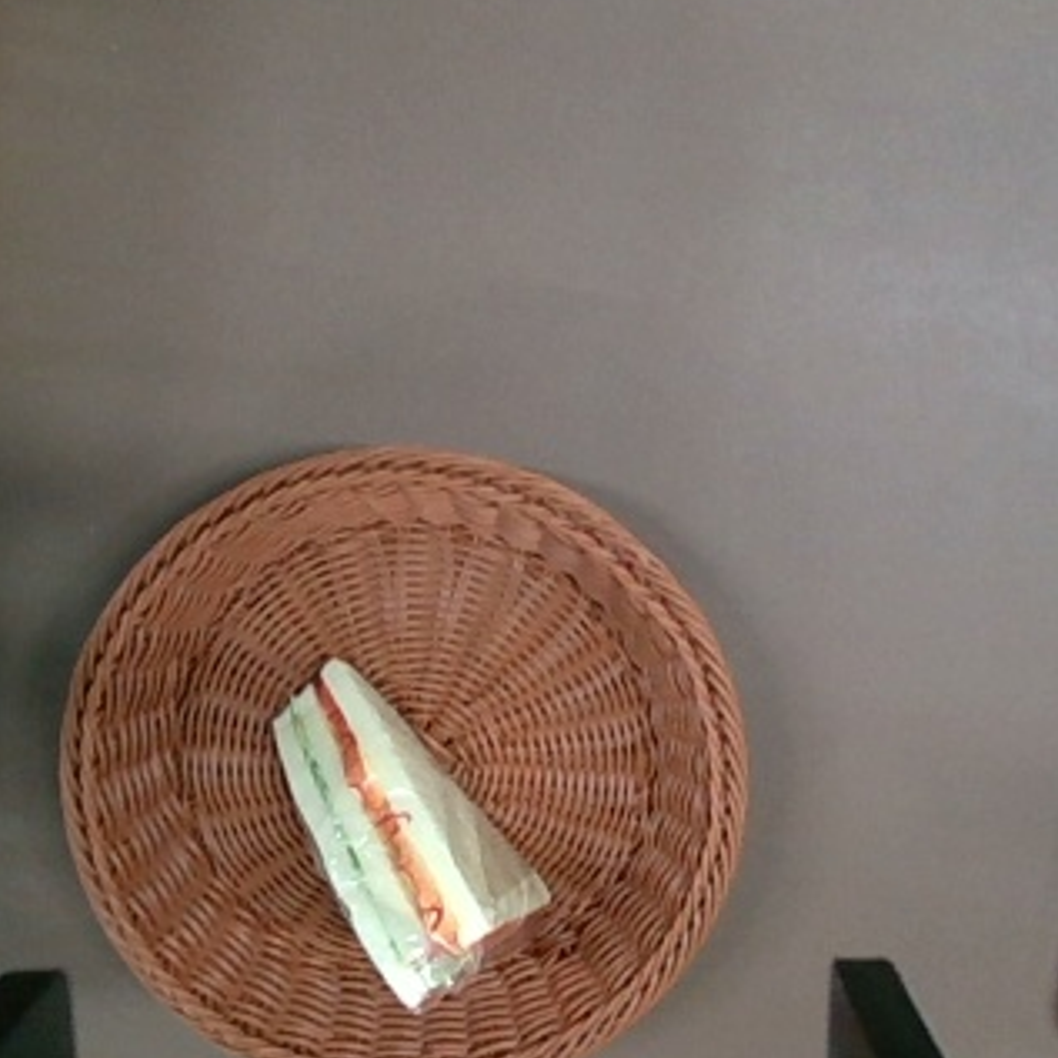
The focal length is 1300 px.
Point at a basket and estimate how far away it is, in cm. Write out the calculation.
Location: (208, 702)
Edge pixels: (61, 775), (745, 775)
Apparent size = 745 - 61 = 684 px
Physical size ≈ 29.2 cm
Distance = focal length · physical size / apparent size = 1300 · 29.2 / 684 = 55.5 cm
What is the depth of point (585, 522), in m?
0.537
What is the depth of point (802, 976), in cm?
63.9
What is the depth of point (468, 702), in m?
0.580
